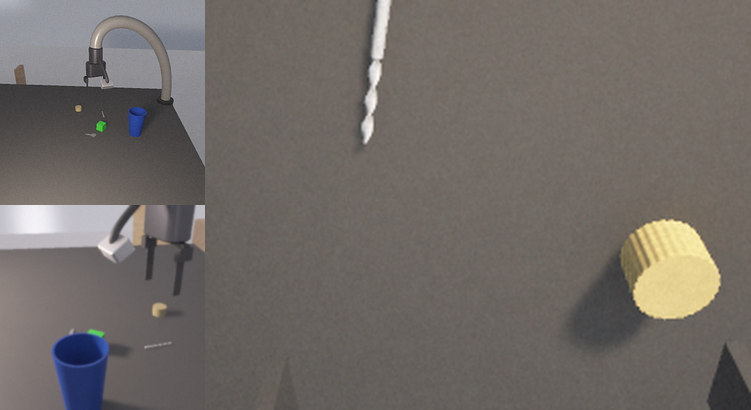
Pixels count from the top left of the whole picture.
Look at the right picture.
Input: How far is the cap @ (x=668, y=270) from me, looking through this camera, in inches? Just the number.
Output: 9.2
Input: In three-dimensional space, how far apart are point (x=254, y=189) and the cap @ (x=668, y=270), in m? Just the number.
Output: 0.152
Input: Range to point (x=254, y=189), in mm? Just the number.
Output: 230
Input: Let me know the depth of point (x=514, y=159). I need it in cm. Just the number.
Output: 22.9
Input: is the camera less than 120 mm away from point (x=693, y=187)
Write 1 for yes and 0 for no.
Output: 0
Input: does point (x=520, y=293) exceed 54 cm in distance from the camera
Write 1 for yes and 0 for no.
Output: 0
